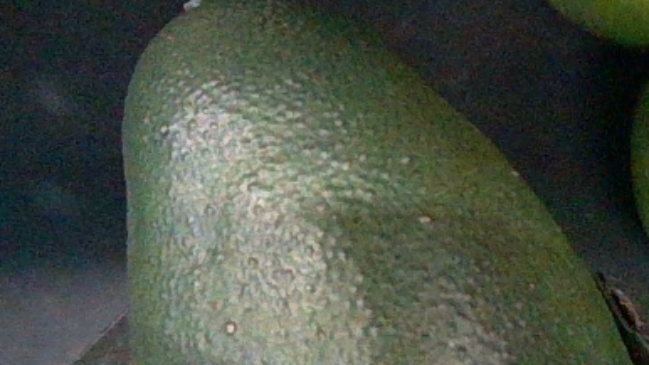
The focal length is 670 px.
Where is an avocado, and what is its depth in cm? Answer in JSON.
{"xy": [379, 350], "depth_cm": 6.1}
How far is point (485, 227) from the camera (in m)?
0.068
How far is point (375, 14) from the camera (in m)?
0.246
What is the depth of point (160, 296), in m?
0.069
